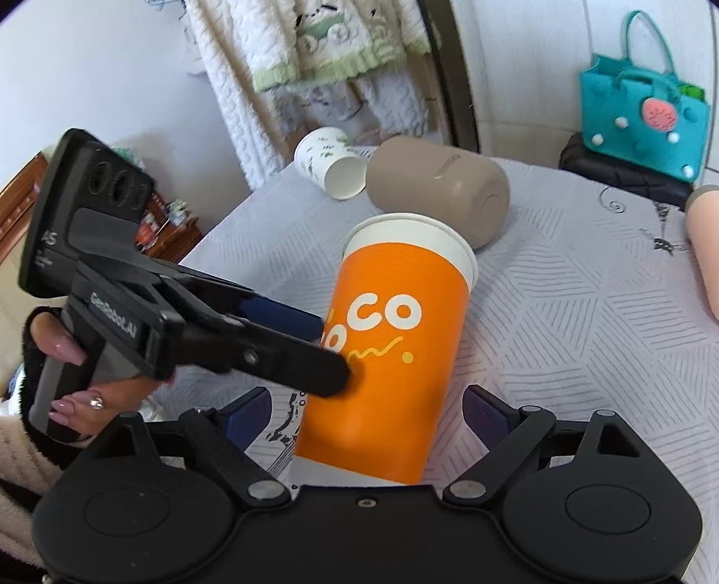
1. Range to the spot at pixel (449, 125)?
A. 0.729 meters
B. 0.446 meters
A
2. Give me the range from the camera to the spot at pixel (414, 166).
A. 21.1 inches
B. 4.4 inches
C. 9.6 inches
C
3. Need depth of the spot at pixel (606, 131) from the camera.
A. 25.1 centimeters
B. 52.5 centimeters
B
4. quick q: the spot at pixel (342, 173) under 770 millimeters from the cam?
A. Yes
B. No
A
